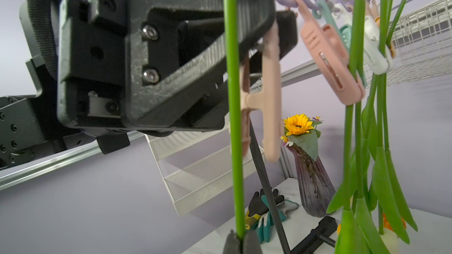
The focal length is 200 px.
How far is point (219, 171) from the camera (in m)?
0.723
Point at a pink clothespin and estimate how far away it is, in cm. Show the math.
Location: (322, 40)
Edge pixels: (311, 56), (341, 40)
Size in the image = √((341 - 311)² + (56 - 40)²) = 34 px
Physical size ≈ 2.1 cm
Depth = focal length × physical size / size in the image = 200 × 2.1 / 34 = 12.4 cm
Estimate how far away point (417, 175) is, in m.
0.474
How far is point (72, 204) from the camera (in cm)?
57.2
